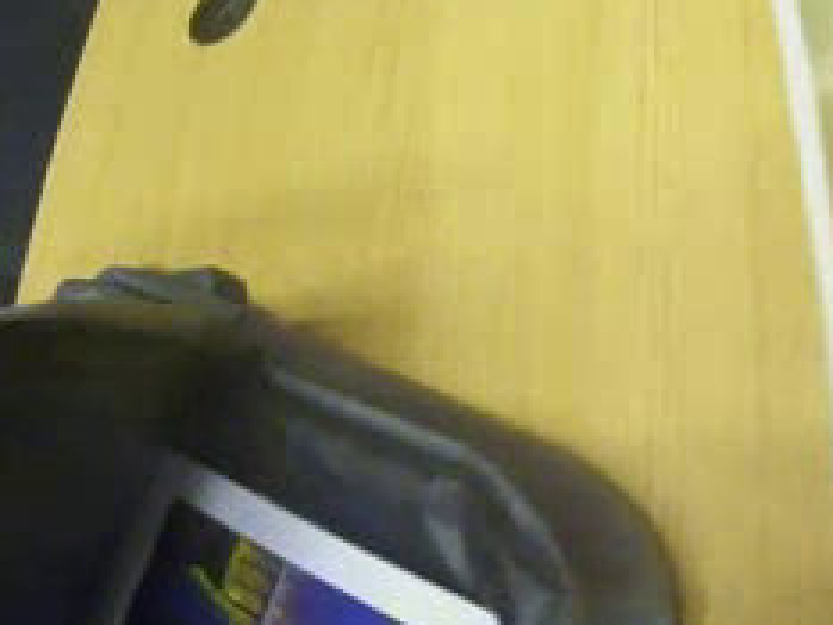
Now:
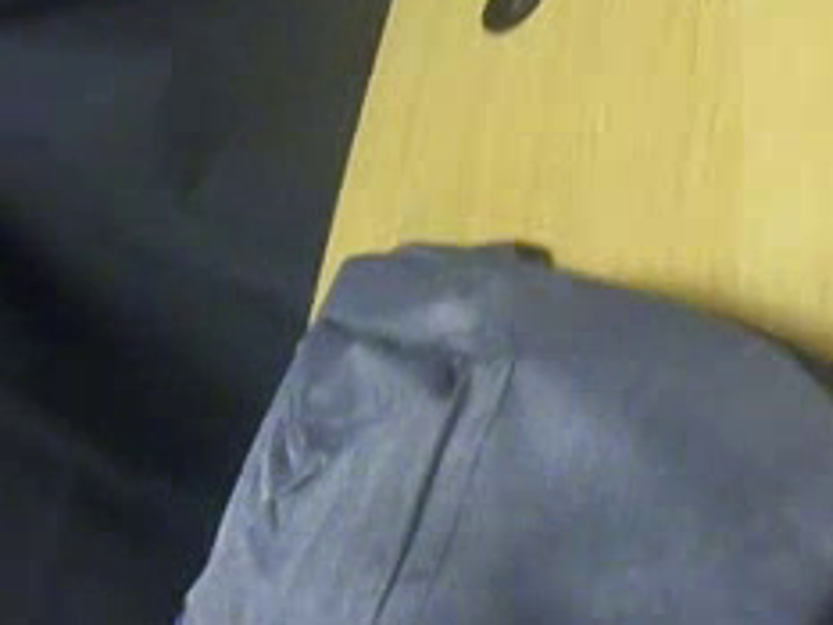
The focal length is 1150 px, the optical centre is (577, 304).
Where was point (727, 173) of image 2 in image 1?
[402, 225]
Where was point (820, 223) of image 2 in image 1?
[483, 286]
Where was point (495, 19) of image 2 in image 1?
[201, 28]
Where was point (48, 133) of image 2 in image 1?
out of view
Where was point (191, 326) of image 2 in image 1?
out of view
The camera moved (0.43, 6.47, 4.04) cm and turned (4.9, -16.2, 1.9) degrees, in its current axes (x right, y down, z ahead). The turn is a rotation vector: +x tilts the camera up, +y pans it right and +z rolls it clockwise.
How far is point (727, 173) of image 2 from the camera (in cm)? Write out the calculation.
Same point in image 1: (402, 225)
Lens distortion: too large to triangulate
Depth ≈ 46.1 cm
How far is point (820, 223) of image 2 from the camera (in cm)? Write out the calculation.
Same point in image 1: (483, 286)
Lens distortion: too large to triangulate
Depth ≈ 41.5 cm
